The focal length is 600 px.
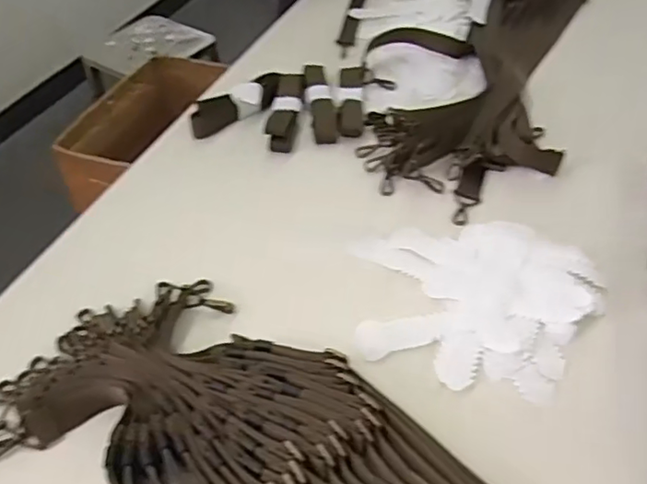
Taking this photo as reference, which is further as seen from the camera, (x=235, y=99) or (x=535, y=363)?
(x=235, y=99)

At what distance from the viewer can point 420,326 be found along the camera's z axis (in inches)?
27.35

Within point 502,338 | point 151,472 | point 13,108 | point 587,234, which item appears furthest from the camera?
point 13,108

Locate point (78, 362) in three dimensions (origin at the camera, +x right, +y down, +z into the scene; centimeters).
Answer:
(-26.1, 12.8, 64.3)

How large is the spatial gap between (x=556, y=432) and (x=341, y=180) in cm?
45.5

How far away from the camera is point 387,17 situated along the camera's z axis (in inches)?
49.82

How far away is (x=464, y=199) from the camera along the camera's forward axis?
0.86m

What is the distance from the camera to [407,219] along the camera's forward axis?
83.7 centimetres

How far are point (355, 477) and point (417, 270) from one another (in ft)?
0.95

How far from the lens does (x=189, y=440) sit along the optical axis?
22.71 inches

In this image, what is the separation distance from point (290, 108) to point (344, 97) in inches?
3.63

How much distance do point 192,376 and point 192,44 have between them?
137.9 cm

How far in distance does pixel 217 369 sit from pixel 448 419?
9.73 inches

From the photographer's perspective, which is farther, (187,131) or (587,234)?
(187,131)

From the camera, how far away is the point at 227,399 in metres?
0.60

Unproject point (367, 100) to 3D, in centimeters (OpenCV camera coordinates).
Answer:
(7.5, -24.2, 103.2)

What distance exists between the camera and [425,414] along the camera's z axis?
25.12 inches

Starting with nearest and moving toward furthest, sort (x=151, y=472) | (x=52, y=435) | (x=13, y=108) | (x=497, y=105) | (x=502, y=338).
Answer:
(x=151, y=472)
(x=52, y=435)
(x=502, y=338)
(x=497, y=105)
(x=13, y=108)

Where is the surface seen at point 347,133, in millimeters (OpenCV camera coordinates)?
(38, -174, 970)

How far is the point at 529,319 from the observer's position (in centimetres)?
69.9

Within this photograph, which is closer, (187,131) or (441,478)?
(441,478)

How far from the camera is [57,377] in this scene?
636 mm

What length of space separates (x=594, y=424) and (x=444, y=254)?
0.873ft
